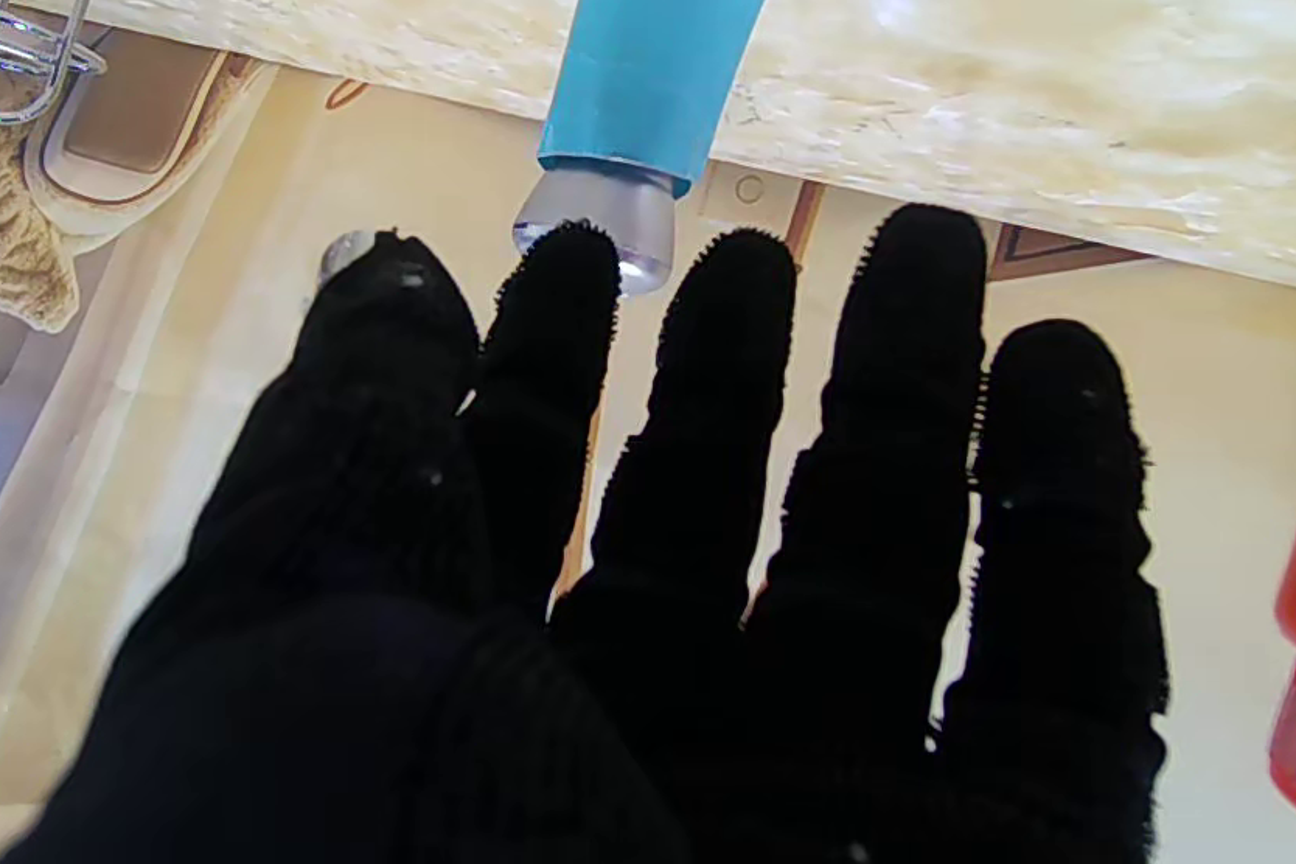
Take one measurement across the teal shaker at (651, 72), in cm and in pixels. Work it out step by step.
Actual span ≈ 3.8 cm
Opposite edges: (566, 42), (727, 100)
Span in the image = sqrt((727 - 566)^2 + (100 - 42)^2) = 171 px
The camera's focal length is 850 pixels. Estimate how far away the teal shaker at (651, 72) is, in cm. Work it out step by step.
Depth = focal length * actual span / span in the image = 850 * 3.8 / 171 = 18.9 cm
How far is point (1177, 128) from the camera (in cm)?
23.3
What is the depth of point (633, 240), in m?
0.184
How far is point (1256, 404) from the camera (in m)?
0.345
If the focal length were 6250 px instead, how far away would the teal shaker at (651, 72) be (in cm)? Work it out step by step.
Depth = focal length * actual span / span in the image = 6250 * 3.8 / 171 = 138.9 cm
